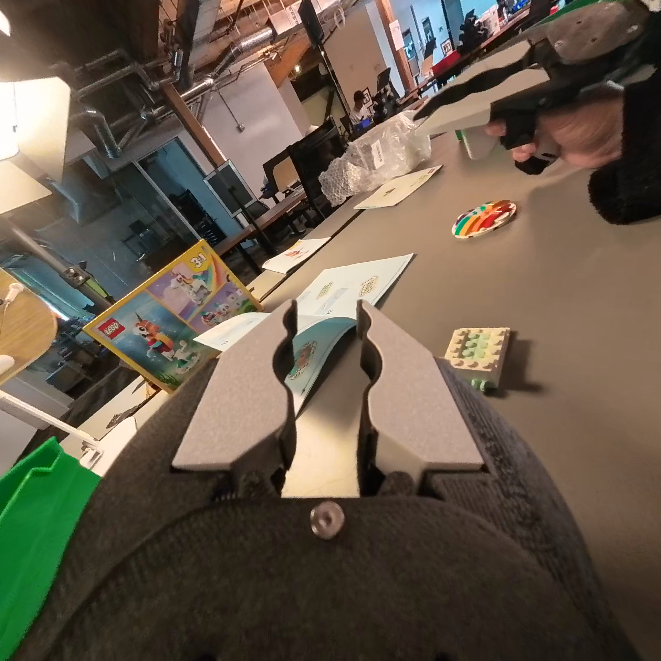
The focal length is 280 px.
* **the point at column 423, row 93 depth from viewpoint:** 179.0 inches.
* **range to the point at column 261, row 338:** 4.1 inches.
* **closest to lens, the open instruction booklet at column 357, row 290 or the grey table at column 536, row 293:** The grey table.
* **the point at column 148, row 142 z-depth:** 192.0 inches.
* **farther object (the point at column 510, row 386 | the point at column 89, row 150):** The point at column 89, row 150.
